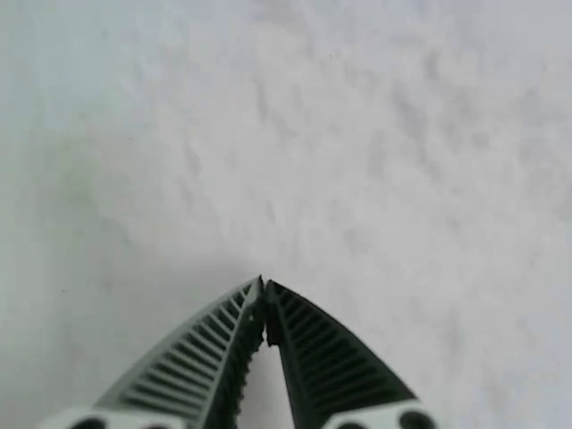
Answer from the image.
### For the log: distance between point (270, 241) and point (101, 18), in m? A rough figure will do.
Around 0.12 m, point to point.

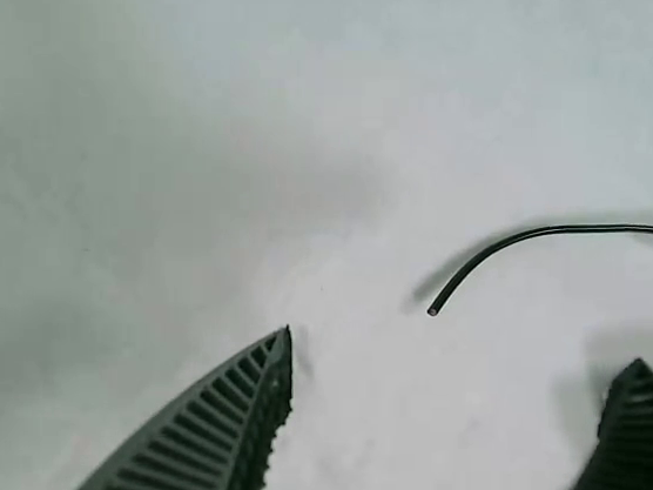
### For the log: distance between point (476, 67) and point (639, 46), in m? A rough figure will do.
Around 0.11 m, point to point.

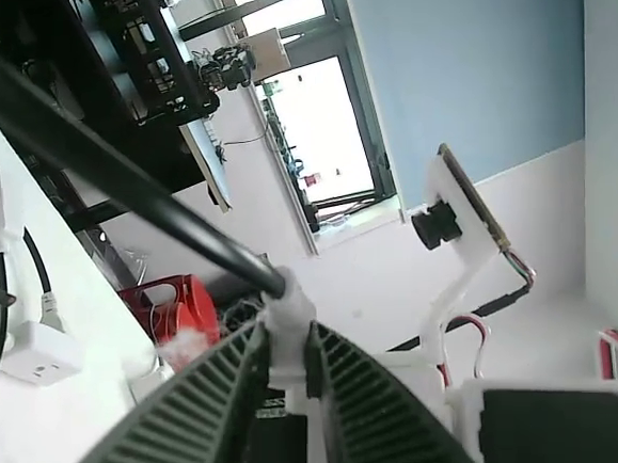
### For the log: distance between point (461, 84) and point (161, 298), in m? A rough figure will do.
Around 1.56 m, point to point.

